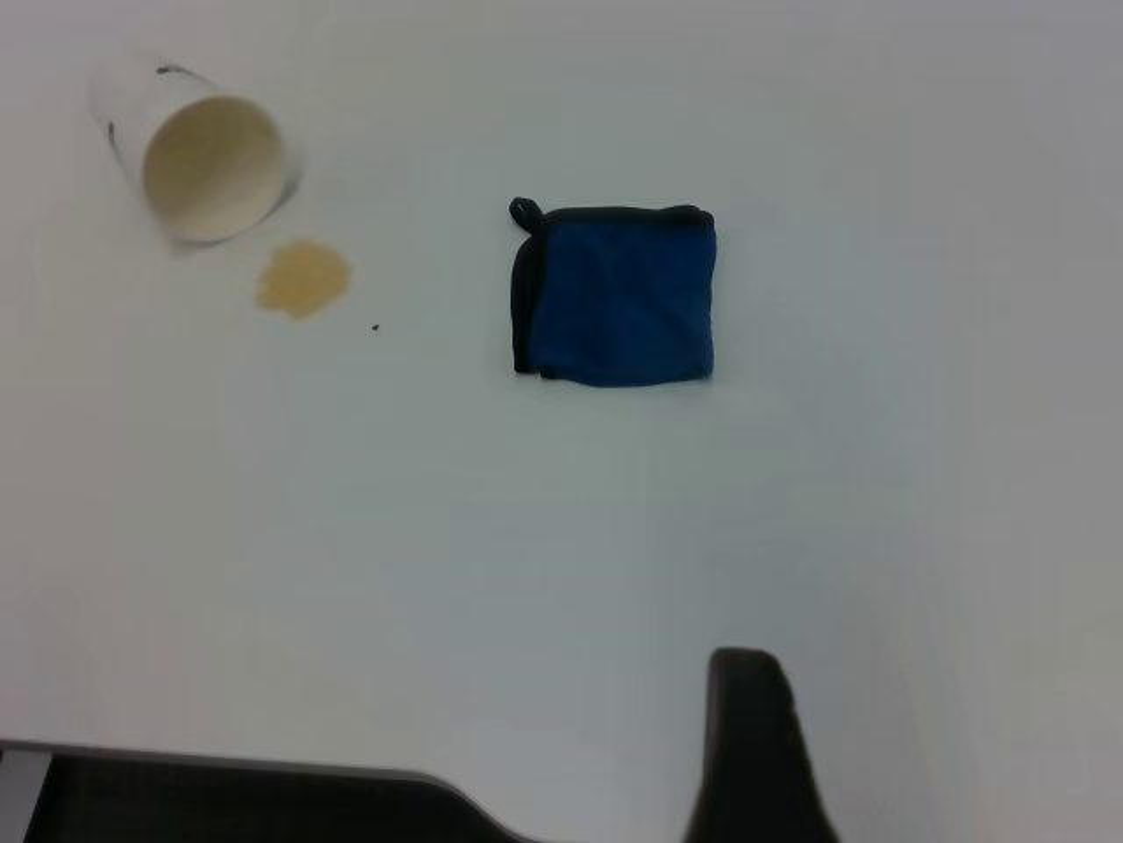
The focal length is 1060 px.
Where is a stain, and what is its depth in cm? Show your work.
Position in the image: (302, 278)
Edge pixels: (267, 267), (344, 292)
Span in pixels = √((344 - 267)² + (292 - 267)²) = 81 px
True span ≈ 4.9 cm
Distance from the camera = focal length · true span / span in pixels = 1060 · 4.9 / 81 = 64.1 cm
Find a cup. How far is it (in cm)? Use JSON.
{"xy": [200, 158], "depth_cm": 61.4}
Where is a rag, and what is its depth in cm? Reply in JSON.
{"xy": [620, 292], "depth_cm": 57.8}
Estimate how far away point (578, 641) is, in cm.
49.1
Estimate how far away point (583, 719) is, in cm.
47.3
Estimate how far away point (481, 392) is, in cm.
56.3
